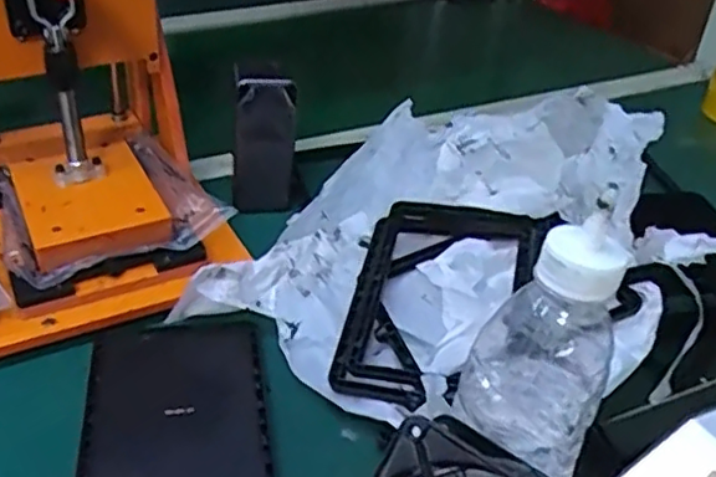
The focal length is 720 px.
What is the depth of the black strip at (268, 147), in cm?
64.2
